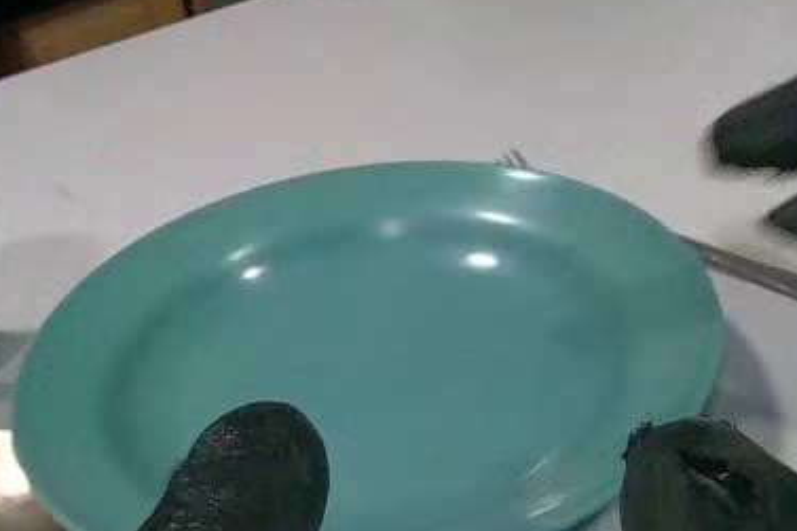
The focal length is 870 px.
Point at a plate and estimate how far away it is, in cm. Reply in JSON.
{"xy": [472, 324], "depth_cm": 31.3}
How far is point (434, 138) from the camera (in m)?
0.447
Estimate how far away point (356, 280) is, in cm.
34.4
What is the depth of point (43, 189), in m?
0.483
